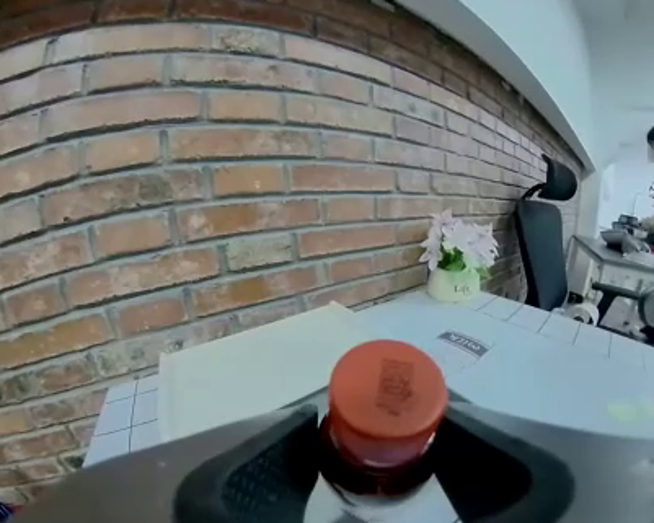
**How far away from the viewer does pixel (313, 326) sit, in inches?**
12 inches.

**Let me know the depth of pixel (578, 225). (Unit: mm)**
1710 millimetres.

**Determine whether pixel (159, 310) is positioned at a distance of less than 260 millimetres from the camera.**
Nope.

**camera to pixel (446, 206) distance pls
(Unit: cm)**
61 centimetres.

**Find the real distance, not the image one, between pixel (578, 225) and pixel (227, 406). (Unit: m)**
3.02 metres.

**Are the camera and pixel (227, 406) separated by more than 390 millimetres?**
Nope.

